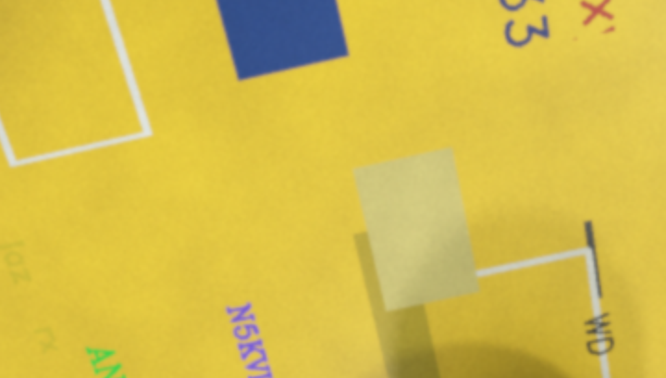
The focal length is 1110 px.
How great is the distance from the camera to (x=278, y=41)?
0.721 feet

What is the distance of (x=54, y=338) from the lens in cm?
24.7

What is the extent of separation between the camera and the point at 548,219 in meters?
0.238

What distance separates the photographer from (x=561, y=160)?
0.763 feet

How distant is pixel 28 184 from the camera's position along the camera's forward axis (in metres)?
0.231
